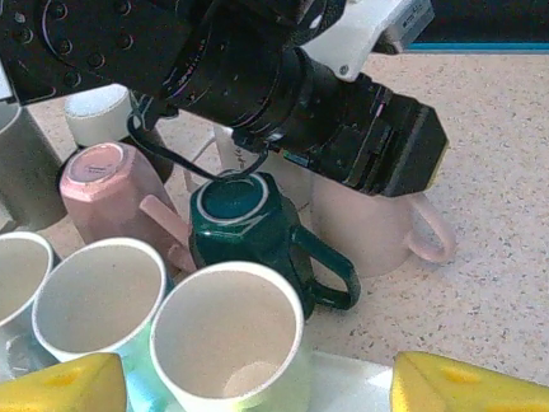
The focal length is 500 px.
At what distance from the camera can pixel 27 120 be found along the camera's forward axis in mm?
449

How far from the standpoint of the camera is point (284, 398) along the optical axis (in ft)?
0.830

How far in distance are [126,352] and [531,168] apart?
1.211ft

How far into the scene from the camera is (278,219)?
31.2 centimetres

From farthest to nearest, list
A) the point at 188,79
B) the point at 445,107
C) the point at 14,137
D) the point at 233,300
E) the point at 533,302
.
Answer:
the point at 445,107, the point at 14,137, the point at 533,302, the point at 233,300, the point at 188,79

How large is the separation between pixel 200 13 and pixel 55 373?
0.564 ft

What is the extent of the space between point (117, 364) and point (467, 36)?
2.086 ft

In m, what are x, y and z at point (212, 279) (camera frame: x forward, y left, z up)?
(0.289, 0.036, -0.042)

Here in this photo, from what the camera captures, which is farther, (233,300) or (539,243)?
(539,243)

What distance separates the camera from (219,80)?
0.753ft

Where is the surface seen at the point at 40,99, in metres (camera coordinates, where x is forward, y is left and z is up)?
(0.199, 0.097, 0.044)

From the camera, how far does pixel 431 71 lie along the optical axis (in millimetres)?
570

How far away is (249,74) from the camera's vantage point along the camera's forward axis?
23.7 centimetres

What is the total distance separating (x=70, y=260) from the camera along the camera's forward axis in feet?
1.021

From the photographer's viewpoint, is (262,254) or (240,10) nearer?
(240,10)

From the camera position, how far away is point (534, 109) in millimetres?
495

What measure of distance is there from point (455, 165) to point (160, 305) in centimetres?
30.7

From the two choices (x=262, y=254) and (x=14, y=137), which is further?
(x=14, y=137)

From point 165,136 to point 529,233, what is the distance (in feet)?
1.252

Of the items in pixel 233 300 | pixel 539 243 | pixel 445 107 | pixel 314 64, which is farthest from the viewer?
pixel 445 107

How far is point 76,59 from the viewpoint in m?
0.189

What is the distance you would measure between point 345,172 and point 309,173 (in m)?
0.137

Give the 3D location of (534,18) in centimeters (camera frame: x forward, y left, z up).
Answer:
(57.7, -29.8, 21.6)
